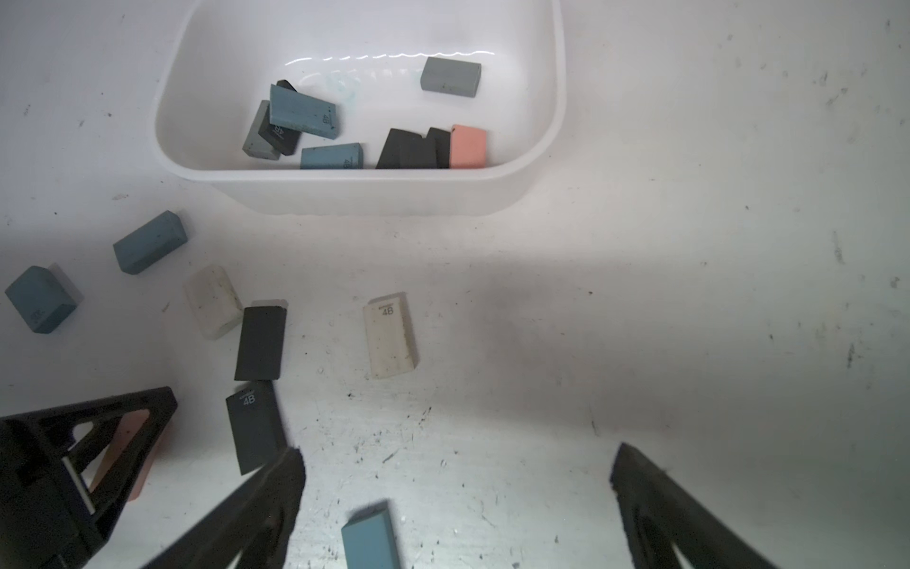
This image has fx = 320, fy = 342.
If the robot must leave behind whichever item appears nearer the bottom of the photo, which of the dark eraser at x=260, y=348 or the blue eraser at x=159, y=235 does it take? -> the blue eraser
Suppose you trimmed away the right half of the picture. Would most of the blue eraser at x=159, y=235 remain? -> yes
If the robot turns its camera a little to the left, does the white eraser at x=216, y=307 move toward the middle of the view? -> yes
